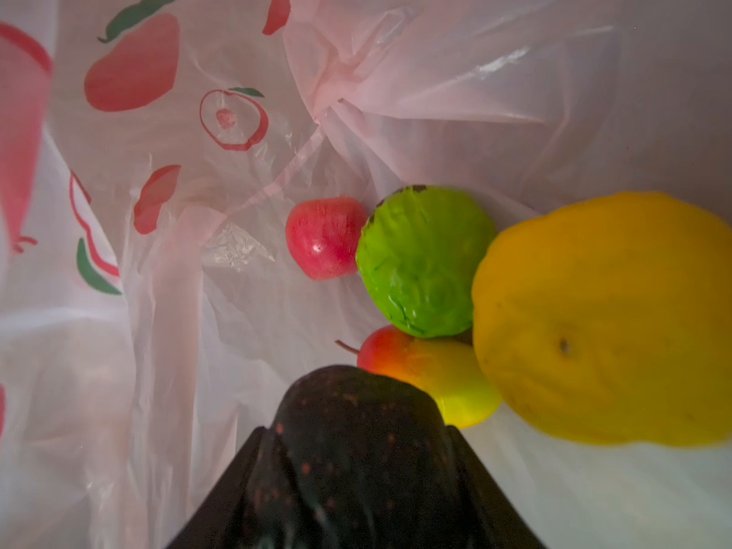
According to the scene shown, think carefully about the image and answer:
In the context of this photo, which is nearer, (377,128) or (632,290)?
(632,290)

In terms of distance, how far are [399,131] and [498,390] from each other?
0.160m

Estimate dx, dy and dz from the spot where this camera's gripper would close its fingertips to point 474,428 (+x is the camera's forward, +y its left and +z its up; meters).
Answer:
(0.089, -0.066, -0.037)

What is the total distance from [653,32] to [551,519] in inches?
7.84

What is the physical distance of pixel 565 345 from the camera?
96 millimetres

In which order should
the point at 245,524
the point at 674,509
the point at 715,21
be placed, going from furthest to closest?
the point at 674,509 > the point at 715,21 > the point at 245,524

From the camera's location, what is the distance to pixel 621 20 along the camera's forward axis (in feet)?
0.375

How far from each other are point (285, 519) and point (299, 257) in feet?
0.530

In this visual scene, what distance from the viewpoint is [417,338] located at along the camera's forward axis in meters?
0.163

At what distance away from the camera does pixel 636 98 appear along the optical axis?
4.48 inches

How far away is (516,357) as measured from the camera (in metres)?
0.103

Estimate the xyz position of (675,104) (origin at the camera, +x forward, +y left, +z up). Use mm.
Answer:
(106, -107, 55)

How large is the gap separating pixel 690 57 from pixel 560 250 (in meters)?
0.078

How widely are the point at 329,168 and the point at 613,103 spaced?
204mm

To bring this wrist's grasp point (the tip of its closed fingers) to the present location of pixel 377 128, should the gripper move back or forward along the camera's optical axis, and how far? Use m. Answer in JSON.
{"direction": "forward", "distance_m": 0.123}

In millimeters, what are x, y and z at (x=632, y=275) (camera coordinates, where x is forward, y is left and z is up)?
(81, -70, 0)

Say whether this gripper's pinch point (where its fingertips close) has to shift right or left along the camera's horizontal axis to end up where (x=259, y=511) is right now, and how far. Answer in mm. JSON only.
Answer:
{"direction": "left", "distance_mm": 19}

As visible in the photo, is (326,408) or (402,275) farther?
(402,275)

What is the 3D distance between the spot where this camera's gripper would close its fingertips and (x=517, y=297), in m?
0.067

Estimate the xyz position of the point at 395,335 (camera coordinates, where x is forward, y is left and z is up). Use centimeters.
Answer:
(17.2, -1.6, -3.1)

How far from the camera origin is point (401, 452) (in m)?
0.068

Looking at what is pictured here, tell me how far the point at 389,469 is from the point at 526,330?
0.208 feet

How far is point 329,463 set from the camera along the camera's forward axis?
6.4 cm

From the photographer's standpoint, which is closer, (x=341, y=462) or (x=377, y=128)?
(x=341, y=462)

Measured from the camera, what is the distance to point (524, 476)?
0.164 metres

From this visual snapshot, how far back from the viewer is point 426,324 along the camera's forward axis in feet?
0.499

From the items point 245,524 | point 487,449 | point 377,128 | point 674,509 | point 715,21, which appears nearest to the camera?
point 245,524
